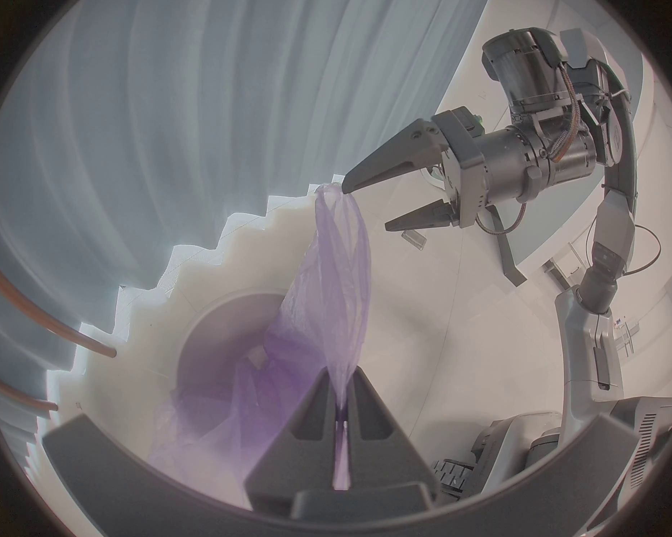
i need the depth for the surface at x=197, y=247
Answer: Roughly 51.6 centimeters from the viewpoint.
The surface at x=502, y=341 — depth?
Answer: Close to 62.4 centimeters.
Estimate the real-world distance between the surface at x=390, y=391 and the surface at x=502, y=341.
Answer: Approximately 62.2 centimeters.
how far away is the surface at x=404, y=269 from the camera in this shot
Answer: It's roughly 70.7 centimeters from the lens.
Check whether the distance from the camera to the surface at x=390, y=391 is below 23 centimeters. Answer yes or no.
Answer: No.
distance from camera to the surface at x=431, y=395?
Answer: 44.4 centimeters, roughly.
